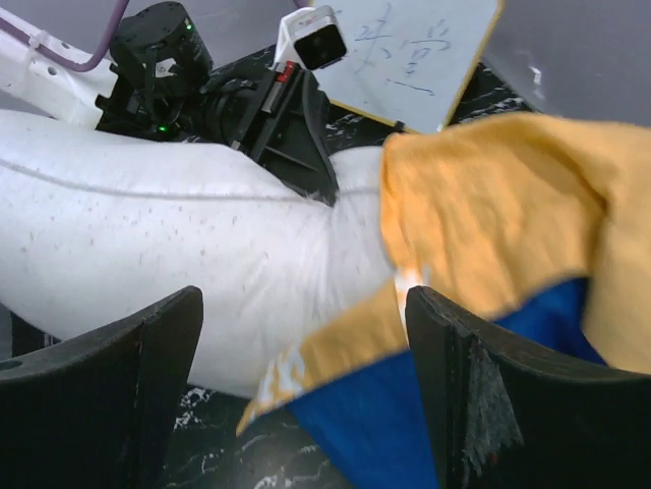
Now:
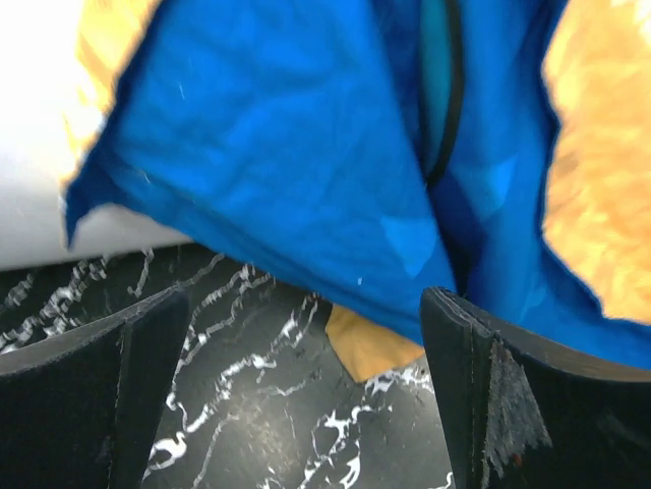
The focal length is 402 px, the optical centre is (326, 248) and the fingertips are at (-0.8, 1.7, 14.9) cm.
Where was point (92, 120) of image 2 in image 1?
[293, 387]
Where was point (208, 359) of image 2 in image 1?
out of view
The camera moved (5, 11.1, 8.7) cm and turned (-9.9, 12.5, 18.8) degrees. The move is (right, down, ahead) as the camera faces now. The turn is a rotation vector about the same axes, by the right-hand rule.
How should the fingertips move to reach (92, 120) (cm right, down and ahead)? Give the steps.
Same point in image 1: (293, 387)
Lens distortion: small
Corrected for the turn = (293, 387) rotated by (9.9, -12.5, -18.8) degrees = (242, 334)
Shift in y = 334 - 120 = 214 px
Pixels from centre = 334 - 248 = 86 px
Depth = (focal length * move down - pixels from centre * move ahead) / shift = (402 * 11.1 - 86 * 8.7) / 214 = (4462.2 - 748.2) / 214 = 3714 / 214 = 17.4 cm
Right of the camera: about -10.3 cm
Down from the camera: about -5.6 cm
From the fingertips = (right, down, depth) - fingertips = (-10.3, -5.6, 17.4) - (-0.8, 1.7, 14.9) = (-9.5, -7.3, 2.5) cm
Between the fingers? no
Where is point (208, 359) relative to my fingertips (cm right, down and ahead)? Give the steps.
Same point in image 1: out of view, so can't triangulate
Depth by eye: about 35.4 cm
Right of the camera = (x - centre x) * depth / focal length = (208 - 326) * 35.4 / 402 = -10.4 cm
Down from the camera = (y - centre y) * depth / focal length = (359 - 248) * 35.4 / 402 = 9.8 cm
From the fingertips = (right, down, depth) - fingertips = (-10.4, 9.8, 35.4) - (-0.8, 1.7, 14.9) = (-9.6, 8.1, 20.5) cm
Between the fingers? no
